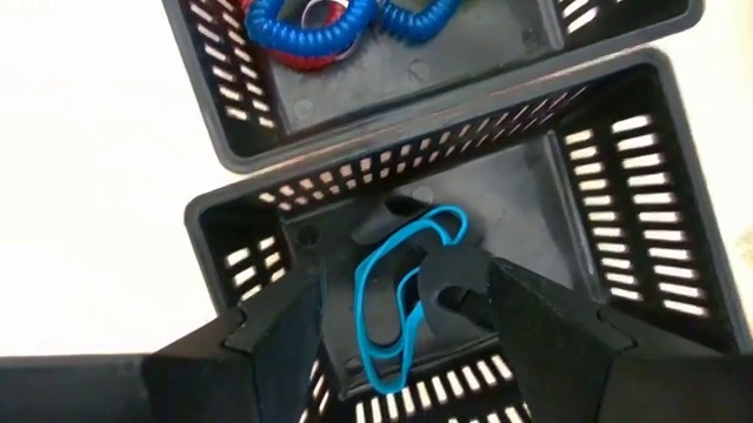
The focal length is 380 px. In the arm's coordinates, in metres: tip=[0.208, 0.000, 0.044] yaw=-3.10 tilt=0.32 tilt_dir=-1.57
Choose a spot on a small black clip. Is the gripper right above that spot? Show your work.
Small black clip: at (453, 282)
Going straight down, the gripper lands at: (398, 249)
Offset right in the picture ≈ 0.019 m
Offset up in the picture ≈ -0.010 m
Picture right, in the arm's axes = (cos(yaw), sin(yaw)) = (cos(-3.10), sin(-3.10)) = (-0.999, -0.042)
Picture up, in the arm's axes = (-sin(yaw), cos(yaw)) = (0.042, -0.999)
Move = offset right * picture right + offset up * picture up = 0.019 * (-0.999, -0.042) + (-0.010) * (0.042, -0.999) = (-0.019, 0.009) m
Goal = tip + move = (0.208, 0.000) + (-0.019, 0.009) = (0.189, 0.009) m
Length of the move = sqrt((-0.019)^2 + 0.009^2) = 0.021 m
Lined up (within 0.02 m)? 0.021 >= 0.02, so no
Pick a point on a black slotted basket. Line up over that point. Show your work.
Black slotted basket: at (590, 176)
Going straight down, the gripper lands at: (398, 249)
Offset right in the picture ≈ 0.078 m
Offset up in the picture ≈ 0.031 m
Picture right, in the arm's axes = (cos(yaw), sin(yaw)) = (cos(-3.10), sin(-3.10)) = (-0.999, -0.042)
Picture up, in the arm's axes = (-sin(yaw), cos(yaw)) = (0.042, -0.999)
Move = offset right * picture right + offset up * picture up = 0.078 * (-0.999, -0.042) + 0.031 * (0.042, -0.999) = (-0.077, -0.034) m
Goal = tip + move = (0.208, 0.000) + (-0.077, -0.034) = (0.131, -0.034) m
Length of the move = sqrt((-0.077)^2 + (-0.034)^2) = 0.084 m
Lined up to begin with (within 0.02 m)? 0.084 >= 0.02, so no
